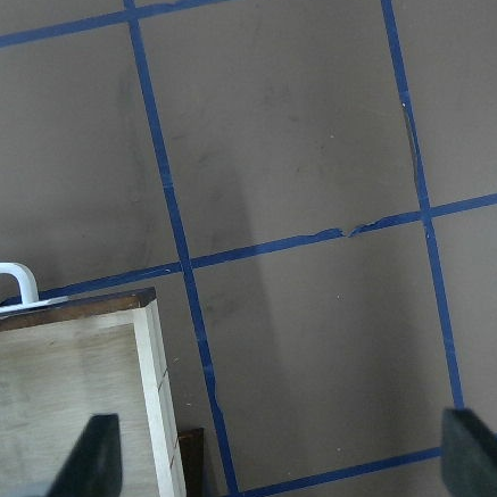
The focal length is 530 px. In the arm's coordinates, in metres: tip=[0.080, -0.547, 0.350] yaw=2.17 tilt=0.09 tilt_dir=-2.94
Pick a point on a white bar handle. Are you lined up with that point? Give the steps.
White bar handle: pixel (26, 282)
Where the gripper would land: (239, 283)
Gap right in the image ≈ -0.149 m
Gap up in the image ≈ 0.022 m
Image right, in the arm's axes = (cos(yaw), sin(yaw)) = (cos(2.17), sin(2.17)) = (-0.564, 0.826)
Image up, in the arm's axes = (-sin(yaw), cos(yaw)) = (-0.826, -0.564)
Move = gap right · image right + gap up · image up = -0.149 · (-0.564, 0.826) + 0.022 · (-0.826, -0.564) = (0.066, -0.135) m
Target = tip + move = (0.080, -0.547) + (0.066, -0.135) = (0.146, -0.682) m
Distance to move = √(0.066² + (-0.135)²) = 0.150 m
Lined up (within 0.02 m)? 0.150 ≥ 0.02, so no
